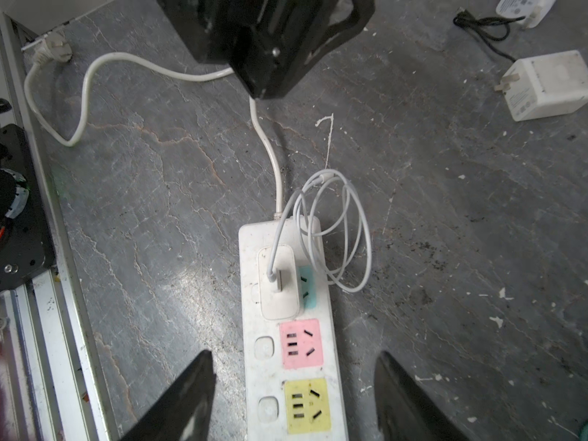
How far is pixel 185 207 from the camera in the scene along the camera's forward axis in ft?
0.92

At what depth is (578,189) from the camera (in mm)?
245

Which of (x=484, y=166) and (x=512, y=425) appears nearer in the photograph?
(x=512, y=425)

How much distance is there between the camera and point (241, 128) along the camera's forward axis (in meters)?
0.30

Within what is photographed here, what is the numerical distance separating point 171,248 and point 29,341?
167 millimetres

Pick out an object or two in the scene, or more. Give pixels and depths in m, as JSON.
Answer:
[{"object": "white plug", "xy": [278, 282], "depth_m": 0.156}, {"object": "white power strip", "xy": [260, 381], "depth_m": 0.203}]

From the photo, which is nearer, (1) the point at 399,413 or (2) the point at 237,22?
(1) the point at 399,413

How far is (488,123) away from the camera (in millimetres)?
271

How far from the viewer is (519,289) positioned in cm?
22.7

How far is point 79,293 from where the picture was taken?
269mm

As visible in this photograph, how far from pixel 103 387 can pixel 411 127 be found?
1.330ft

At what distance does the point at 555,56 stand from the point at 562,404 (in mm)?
305

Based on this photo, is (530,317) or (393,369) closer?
(393,369)

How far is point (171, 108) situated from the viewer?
1.040ft

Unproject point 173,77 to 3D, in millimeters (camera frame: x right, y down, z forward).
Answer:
(-161, -178, 330)

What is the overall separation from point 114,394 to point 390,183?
337 mm

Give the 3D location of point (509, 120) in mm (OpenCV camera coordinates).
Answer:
(237, -103, 270)

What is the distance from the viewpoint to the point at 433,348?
8.72 inches
